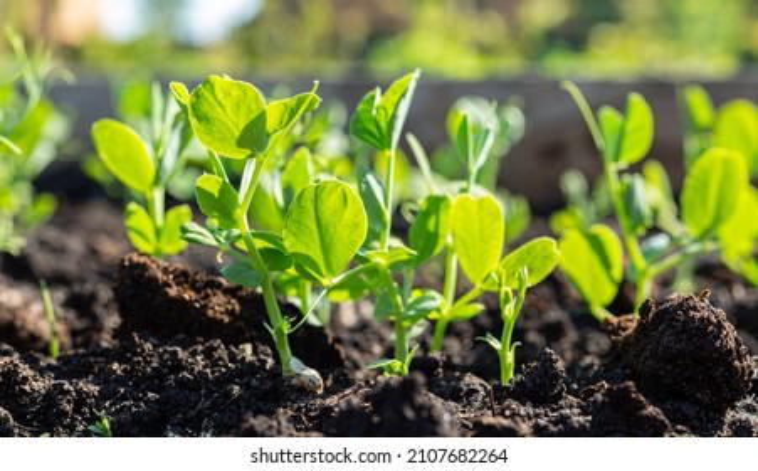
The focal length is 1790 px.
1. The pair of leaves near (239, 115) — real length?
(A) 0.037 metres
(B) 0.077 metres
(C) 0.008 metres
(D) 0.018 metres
(A)
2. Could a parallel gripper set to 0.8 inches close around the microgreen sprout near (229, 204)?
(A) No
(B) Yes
(A)
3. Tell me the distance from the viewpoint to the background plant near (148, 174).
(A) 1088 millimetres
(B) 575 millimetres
(B)
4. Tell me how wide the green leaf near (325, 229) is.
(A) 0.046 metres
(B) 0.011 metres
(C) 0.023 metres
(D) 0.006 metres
(C)
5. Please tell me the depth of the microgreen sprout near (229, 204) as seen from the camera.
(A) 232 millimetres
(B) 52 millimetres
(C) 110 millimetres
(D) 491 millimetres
(D)
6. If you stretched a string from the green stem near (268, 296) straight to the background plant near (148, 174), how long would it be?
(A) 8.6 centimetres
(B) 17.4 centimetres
(A)
